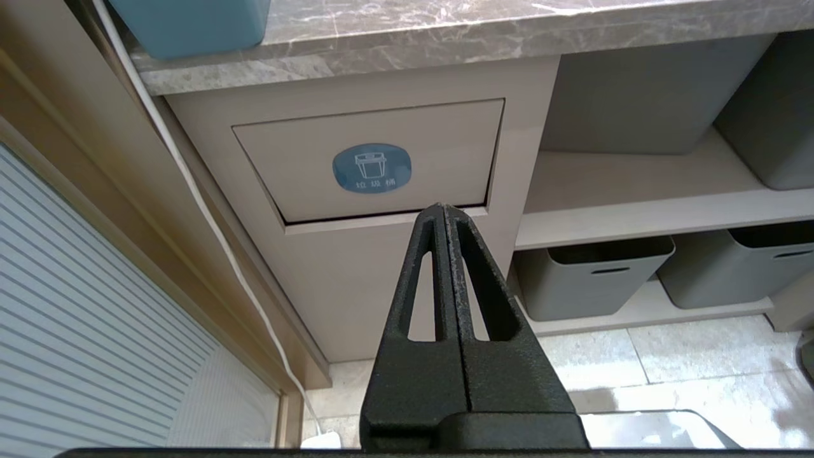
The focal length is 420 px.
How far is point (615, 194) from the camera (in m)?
0.774
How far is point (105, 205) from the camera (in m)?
0.423
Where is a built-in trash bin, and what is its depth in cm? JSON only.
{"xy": [580, 278], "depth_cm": 87.5}
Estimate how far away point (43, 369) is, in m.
0.366
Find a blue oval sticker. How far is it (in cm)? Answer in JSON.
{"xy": [371, 166], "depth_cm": 53.4}
